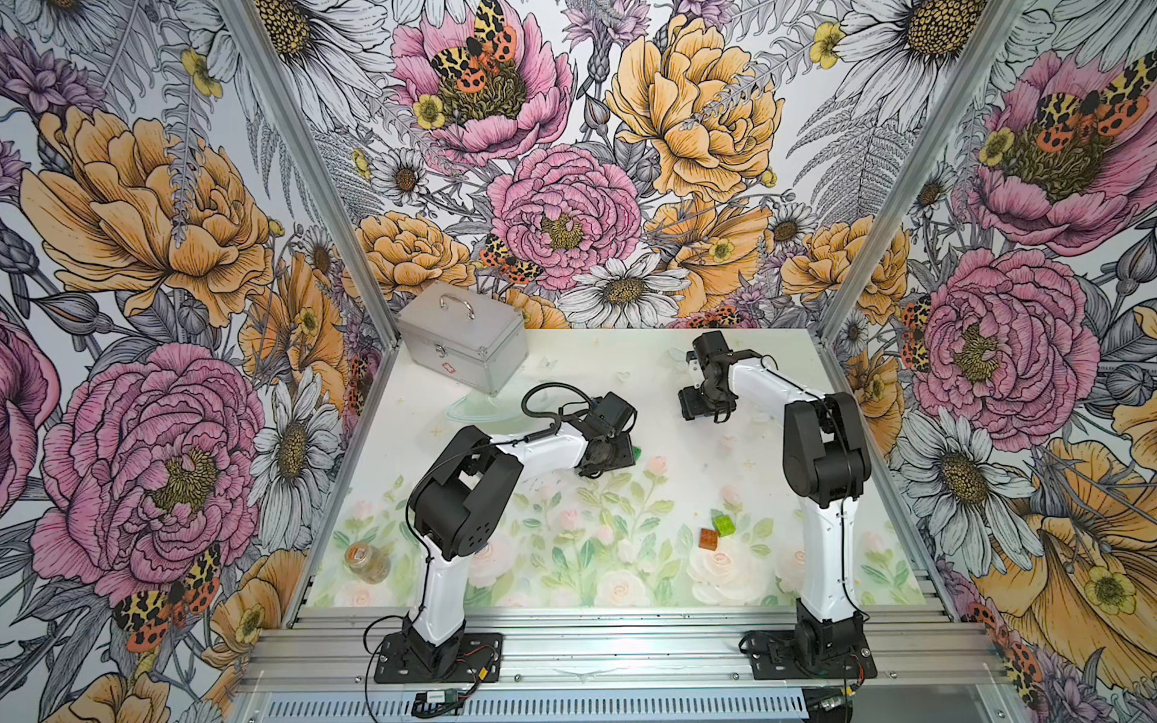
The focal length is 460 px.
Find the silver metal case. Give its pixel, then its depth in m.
(473, 336), 1.032 m
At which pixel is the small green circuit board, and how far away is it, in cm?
(446, 701), 71.4 cm
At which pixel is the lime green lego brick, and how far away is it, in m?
(724, 525), 0.889 m
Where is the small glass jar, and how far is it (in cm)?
(372, 564), 80.7 cm
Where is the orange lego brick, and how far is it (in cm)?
(708, 540), 86.7 cm
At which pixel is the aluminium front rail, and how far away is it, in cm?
(283, 652), 82.8 cm
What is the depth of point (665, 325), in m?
1.28
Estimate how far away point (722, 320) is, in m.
1.26
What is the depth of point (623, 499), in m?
0.94
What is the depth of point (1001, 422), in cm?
75.2
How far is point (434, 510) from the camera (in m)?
0.53
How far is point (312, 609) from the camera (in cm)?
81.3
